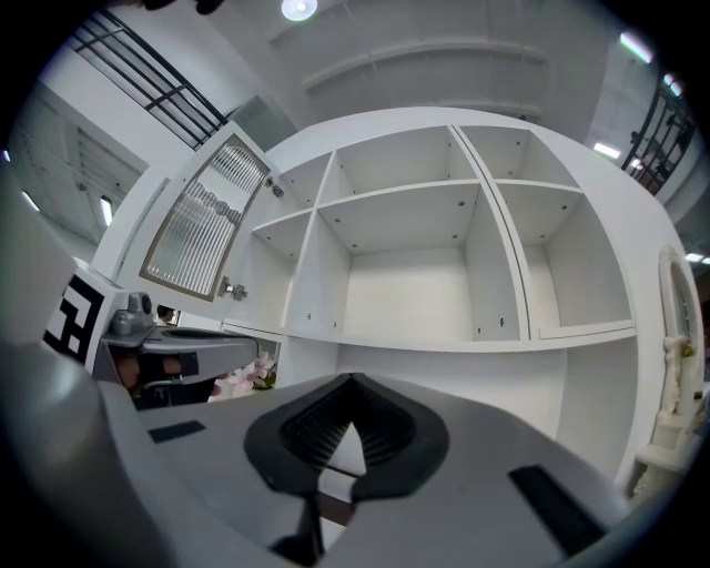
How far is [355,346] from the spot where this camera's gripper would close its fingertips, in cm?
39.8

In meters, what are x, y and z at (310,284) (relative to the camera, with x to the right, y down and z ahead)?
(-0.106, -0.007, 0.378)

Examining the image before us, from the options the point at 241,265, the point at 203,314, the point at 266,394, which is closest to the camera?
the point at 266,394

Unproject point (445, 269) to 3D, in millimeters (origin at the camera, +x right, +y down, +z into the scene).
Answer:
(271, -56, 470)

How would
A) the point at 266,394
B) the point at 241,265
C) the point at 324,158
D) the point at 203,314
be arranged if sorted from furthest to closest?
the point at 324,158 > the point at 241,265 > the point at 203,314 > the point at 266,394

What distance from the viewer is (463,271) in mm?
448

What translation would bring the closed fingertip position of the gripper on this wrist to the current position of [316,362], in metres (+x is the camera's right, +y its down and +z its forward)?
(-0.090, 0.131, 0.280)

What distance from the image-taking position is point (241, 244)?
1.563 feet

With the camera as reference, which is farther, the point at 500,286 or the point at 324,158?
the point at 324,158

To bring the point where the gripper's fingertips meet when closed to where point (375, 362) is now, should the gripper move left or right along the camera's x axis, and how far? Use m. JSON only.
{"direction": "right", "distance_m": 0.063}

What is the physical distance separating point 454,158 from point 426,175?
0.554 feet

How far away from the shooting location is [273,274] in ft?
1.991

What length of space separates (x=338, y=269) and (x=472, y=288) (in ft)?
1.277

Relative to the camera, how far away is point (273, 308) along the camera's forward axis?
603 mm

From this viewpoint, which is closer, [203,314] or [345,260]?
[203,314]

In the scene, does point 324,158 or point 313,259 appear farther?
point 324,158

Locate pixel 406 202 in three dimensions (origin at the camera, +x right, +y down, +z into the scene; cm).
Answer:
(11.7, -19.7, 35.5)

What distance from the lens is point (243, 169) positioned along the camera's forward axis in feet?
1.467

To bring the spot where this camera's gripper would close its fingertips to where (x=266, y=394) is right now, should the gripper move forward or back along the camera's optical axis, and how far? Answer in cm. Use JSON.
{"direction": "back", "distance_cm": 3.5}

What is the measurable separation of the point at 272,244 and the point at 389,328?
20.30 inches

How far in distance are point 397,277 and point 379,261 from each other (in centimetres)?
8.8

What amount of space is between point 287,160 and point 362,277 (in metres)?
1.582

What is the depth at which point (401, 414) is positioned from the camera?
61mm

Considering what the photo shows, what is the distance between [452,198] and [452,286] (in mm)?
245

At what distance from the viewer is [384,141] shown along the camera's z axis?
0.460m

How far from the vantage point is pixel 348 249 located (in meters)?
0.575

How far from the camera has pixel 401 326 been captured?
463 mm
